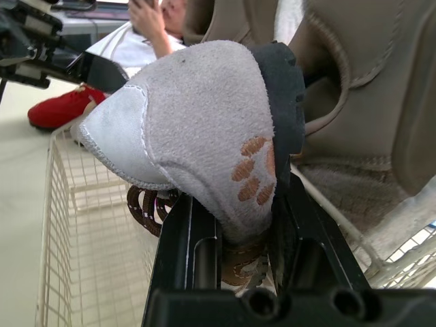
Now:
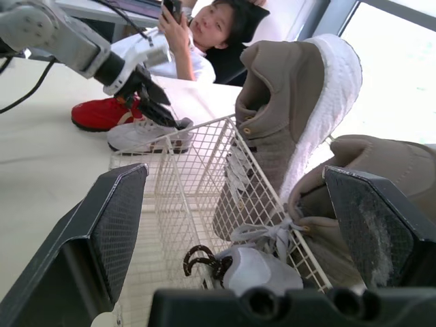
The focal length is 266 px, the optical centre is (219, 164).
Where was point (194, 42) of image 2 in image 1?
[166, 33]
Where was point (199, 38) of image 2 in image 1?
[170, 24]
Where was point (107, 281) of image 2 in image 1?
on the gripper
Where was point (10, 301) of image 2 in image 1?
on the gripper
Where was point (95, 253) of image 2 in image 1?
on the gripper
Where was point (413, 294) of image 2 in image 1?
on the gripper
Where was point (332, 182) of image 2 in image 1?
on the gripper
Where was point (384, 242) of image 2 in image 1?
on the gripper
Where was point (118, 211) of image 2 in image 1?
on the gripper
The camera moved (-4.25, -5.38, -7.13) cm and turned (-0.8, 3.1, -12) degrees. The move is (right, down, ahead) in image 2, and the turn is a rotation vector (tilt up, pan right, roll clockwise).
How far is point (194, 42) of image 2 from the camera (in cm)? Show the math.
Same point in image 1: (166, 33)
Lens distortion: small
Corrected for the turn = (166, 33) rotated by (0.8, -3.1, 12) degrees = (180, 17)
Disparity in y = 17 − 42 = -25 px
Pixels from centre = 17 − 164 = -147 px
Depth = (focal length × move down − pixels from centre × move ahead) ÷ disparity = (266 × (-5.38) − (-147) × (-7.13)) ÷ (-25) = (-1431.08 − 1048.11) ÷ (-25) = -2479.19 ÷ (-25) = 99.2 cm
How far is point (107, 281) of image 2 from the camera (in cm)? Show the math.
Same point in image 1: it moves with the camera, so can't triangulate
Estimated depth ≈ 6.6 cm
